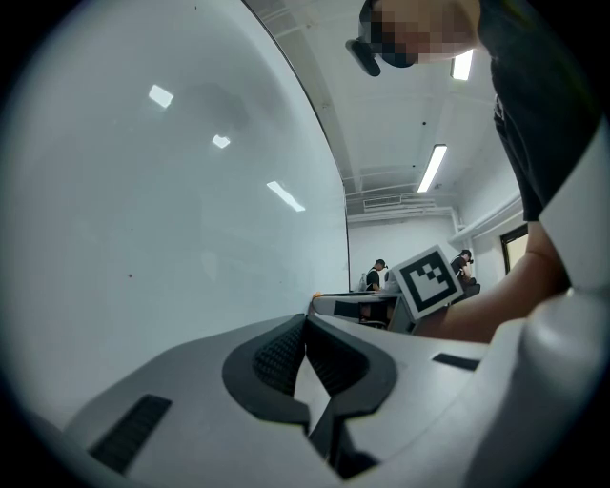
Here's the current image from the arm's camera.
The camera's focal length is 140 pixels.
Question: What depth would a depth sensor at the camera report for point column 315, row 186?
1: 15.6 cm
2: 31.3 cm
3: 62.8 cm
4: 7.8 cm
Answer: 2

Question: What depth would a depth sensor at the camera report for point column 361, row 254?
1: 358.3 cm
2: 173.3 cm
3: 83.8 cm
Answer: 1

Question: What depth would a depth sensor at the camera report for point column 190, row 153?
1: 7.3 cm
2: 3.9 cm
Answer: 1

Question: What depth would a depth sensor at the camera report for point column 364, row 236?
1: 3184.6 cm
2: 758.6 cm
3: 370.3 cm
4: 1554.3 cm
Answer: 3

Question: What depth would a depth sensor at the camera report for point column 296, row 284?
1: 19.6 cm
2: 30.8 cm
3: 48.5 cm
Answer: 1

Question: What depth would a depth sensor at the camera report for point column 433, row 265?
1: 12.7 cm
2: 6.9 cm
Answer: 1

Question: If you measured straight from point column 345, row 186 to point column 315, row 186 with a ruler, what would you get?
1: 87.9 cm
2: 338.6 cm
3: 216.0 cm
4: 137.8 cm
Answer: 2

